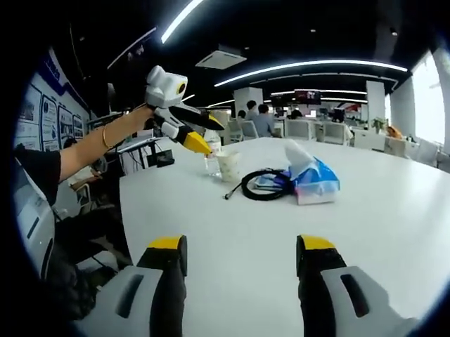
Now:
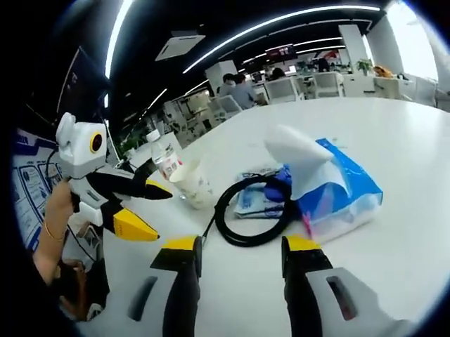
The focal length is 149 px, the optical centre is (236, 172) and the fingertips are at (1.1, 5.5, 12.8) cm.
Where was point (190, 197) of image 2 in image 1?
[226, 171]
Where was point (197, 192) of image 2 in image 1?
[231, 169]
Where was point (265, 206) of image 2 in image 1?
[273, 184]
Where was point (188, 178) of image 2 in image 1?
[229, 157]
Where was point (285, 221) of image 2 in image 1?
[284, 193]
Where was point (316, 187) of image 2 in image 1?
[304, 171]
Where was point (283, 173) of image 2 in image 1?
[286, 171]
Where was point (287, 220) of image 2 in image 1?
[285, 193]
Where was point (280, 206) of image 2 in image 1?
[282, 186]
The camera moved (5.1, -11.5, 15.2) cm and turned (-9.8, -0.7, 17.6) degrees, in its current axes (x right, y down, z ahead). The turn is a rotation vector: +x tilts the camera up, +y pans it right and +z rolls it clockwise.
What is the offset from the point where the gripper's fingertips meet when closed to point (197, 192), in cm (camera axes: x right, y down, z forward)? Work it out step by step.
In image 1: (231, 169)
Lens distortion: small
Corrected for the turn = (231, 169) rotated by (9.8, 0.7, -17.6) degrees = (228, 145)
Parallax in y = 145 - 192 = -47 px
Pixels from centre = 145 - 172 = -27 px
Depth = (focal length × move down - pixels from centre × move ahead) / parallax = (149 × (-11.5) - (-27) × 15.2) / (-47) = (-1713.5 - (-410.4)) / (-47) = -1303.1 / (-47) = 27.7 cm
Right of the camera ≈ -7.6 cm
Down from the camera ≈ 3.8 cm
From the fingertips = (right, down, depth) - fingertips = (-7.6, 3.8, 27.7) - (1.1, 5.5, 12.8) = (-8.7, -1.7, 14.9) cm
Would the fingertips close on that exact spot? no
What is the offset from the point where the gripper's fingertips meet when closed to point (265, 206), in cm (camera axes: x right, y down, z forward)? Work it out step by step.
In image 1: (273, 184)
Lens distortion: small
Corrected for the turn = (273, 184) rotated by (9.8, 0.7, -17.6) degrees = (273, 147)
Parallax in y = 147 - 206 = -59 px
Pixels from centre = 147 - 172 = -25 px
Depth = (focal length × move down - pixels from centre × move ahead) / parallax = (149 × (-11.5) - (-25) × 15.2) / (-59) = (-1713.5 - (-380)) / (-59) = -1333.5 / (-59) = 22.6 cm
Right of the camera ≈ 4.5 cm
Down from the camera ≈ 5.3 cm
From the fingertips = (right, down, depth) - fingertips = (4.5, 5.3, 22.6) - (1.1, 5.5, 12.8) = (3.4, -0.2, 9.8) cm
Would the fingertips close on that exact spot? no
